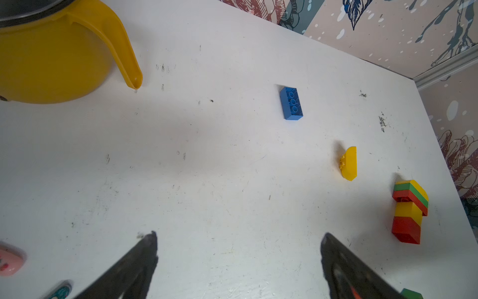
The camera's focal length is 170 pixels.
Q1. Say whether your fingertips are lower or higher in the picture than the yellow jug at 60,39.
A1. lower

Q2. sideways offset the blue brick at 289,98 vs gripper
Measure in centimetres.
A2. right 11.0 cm

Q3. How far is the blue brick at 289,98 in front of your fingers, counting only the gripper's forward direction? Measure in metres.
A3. approximately 0.299 m

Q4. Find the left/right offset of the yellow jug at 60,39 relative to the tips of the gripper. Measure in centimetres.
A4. left 16.8 cm

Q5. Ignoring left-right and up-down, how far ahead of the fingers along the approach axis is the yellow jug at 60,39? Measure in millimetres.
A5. approximately 122 mm

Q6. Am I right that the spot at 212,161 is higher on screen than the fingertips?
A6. yes

